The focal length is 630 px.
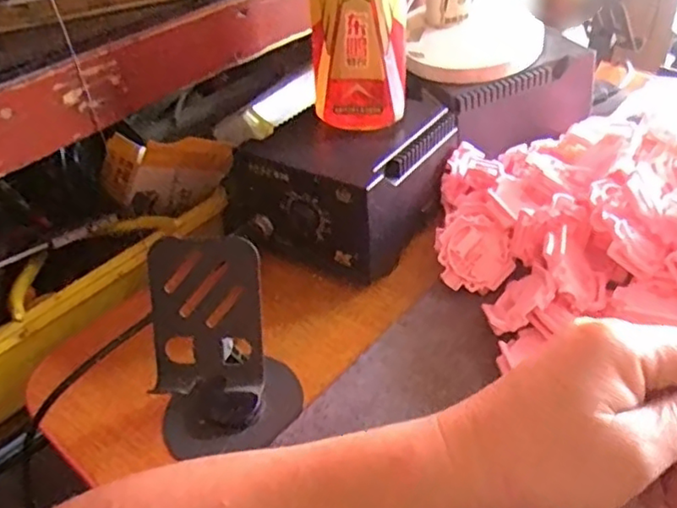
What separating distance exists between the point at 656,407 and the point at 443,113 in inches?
12.21

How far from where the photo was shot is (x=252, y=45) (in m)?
0.47

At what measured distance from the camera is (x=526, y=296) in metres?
0.39

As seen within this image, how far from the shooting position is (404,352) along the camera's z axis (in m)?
0.41

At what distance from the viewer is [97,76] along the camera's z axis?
395 mm

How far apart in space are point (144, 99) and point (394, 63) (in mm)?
171

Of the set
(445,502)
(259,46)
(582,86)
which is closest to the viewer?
(445,502)

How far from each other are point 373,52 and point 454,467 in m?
0.29

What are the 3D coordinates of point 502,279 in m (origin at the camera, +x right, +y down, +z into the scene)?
(0.113, 0.017, 0.430)

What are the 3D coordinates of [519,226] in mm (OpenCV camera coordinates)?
(122, -19, 417)

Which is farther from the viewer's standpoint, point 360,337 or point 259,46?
point 259,46

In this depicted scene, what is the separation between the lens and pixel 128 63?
405 millimetres

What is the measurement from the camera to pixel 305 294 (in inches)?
18.23

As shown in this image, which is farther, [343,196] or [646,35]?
[646,35]

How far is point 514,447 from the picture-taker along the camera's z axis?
0.24m

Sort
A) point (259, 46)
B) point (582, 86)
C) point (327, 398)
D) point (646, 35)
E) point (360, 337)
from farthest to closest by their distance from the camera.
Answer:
point (646, 35), point (582, 86), point (259, 46), point (360, 337), point (327, 398)

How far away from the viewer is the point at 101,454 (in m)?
0.39

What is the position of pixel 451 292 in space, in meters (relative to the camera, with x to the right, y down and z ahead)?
(0.079, 0.026, 0.436)

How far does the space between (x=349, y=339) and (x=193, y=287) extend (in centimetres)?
13.1

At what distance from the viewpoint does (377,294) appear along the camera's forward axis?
45.5 centimetres

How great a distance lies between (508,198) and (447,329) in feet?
0.34

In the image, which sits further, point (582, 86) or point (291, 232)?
point (582, 86)

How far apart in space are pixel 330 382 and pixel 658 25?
95.3cm
